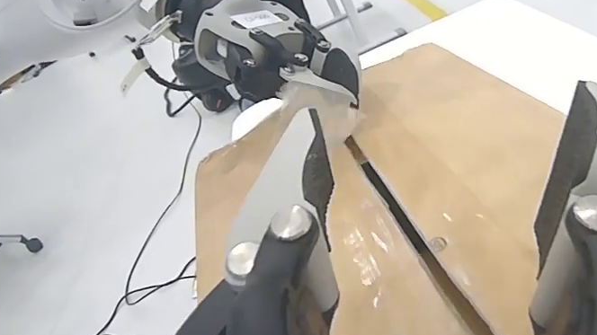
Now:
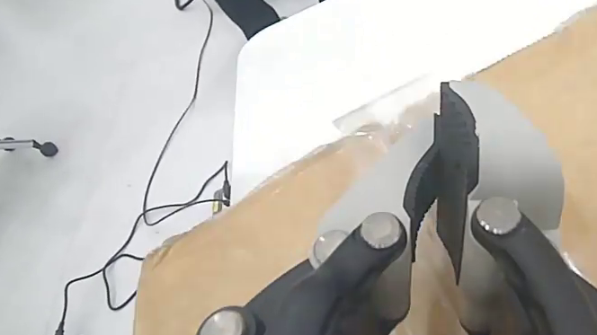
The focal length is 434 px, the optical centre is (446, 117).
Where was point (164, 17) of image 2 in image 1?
[153, 125]
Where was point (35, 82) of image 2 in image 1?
[24, 185]
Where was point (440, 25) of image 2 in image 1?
hidden
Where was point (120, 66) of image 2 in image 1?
[109, 168]
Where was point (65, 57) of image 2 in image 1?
[55, 162]
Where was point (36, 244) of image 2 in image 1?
[15, 332]
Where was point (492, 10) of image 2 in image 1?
hidden
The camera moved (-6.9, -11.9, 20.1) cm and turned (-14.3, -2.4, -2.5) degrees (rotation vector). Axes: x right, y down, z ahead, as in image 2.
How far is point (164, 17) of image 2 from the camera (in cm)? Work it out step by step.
Same point in image 1: (153, 125)
Lens distortion: small
Corrected for the turn = (153, 125) rotated by (14.3, 2.4, 2.5) degrees = (173, 4)
Disparity in y = 4 - 17 = -13 px
Pixels from centre = 4 - 117 = -113 px
Depth = (focal length × move down - pixels from centre × move ahead) / disparity = (434 × (-11.9) - (-113) × 20.1) / (-13) = (-5164.6 - (-2271.3)) / (-13) = -2893.3 / (-13) = 222.6 cm
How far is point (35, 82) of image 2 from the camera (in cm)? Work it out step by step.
Same point in image 1: (24, 185)
Lens distortion: too large to triangulate
Depth ≈ 219.1 cm
